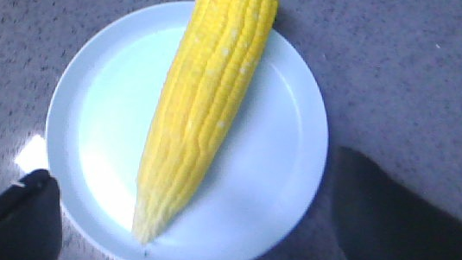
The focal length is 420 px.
Input: How far to go forward till I'm level with the plate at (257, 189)?
[a] 4.7 centimetres
[b] 8.2 centimetres
[c] 14.1 centimetres
Output: [c] 14.1 centimetres
Input: What lateral and vertical jog brings the TCP onto the line toward the corn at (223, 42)?
Output: Right: 1.5 centimetres and up: 0.4 centimetres
Input: how far is the plate off the gripper centerline, left or right?
[a] left: 4.0 centimetres
[b] right: 4.0 centimetres
Output: [b] right: 4.0 centimetres
Input: How far in front of the tool tip does the corn sit along the tool axis, ignoring sideways offset?
[a] 14.4 centimetres
[b] 9.1 centimetres
Output: [a] 14.4 centimetres
